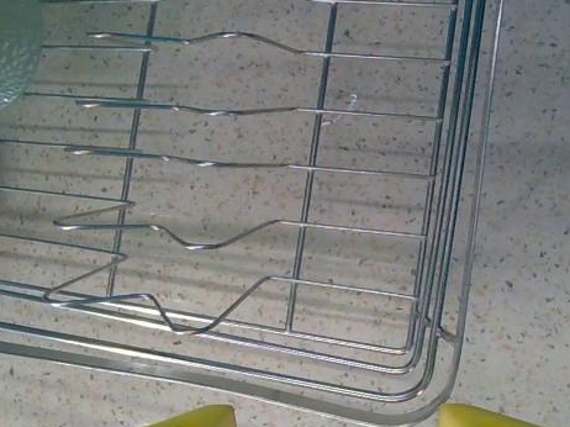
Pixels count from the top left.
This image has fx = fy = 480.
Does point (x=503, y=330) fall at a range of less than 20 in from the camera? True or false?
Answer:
true
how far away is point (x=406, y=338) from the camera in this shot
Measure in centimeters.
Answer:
25.4
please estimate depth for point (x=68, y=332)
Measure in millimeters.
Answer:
321
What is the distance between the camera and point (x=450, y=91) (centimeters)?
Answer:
26.5
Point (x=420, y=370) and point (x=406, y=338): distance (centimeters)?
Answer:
1.9
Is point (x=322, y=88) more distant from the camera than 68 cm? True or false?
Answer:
false
